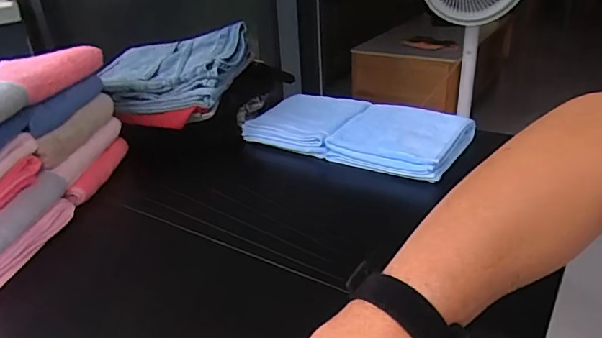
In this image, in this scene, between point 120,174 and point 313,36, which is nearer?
point 120,174

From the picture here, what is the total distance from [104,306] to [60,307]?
0.06 metres

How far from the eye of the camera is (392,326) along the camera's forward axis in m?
0.26

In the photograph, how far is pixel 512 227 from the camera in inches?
11.08

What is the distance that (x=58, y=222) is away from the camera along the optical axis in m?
0.59

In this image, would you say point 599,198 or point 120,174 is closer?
point 599,198

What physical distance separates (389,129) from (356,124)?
5.4cm

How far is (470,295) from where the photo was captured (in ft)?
0.89

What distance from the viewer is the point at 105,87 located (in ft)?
2.44

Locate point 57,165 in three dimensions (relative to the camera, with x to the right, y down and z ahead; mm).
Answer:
(-312, -4, 610)

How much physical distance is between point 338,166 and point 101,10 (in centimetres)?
139.4

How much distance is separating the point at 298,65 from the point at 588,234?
1033mm

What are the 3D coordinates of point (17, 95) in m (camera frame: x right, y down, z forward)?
(-0.320, -0.083, 0.537)

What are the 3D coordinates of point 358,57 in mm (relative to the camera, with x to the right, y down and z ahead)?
(284, -551, 2361)

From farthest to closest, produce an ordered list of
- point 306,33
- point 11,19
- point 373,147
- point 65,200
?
point 11,19 → point 306,33 → point 373,147 → point 65,200

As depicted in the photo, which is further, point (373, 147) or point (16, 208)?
point (373, 147)

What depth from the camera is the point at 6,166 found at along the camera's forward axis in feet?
1.77

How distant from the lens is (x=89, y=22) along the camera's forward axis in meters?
1.77

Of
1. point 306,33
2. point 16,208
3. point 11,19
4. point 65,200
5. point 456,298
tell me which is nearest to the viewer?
point 456,298

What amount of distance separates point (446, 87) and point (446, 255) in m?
1.59

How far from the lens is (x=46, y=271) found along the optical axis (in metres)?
0.67

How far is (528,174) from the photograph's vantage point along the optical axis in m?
0.29

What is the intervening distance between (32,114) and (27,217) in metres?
0.13
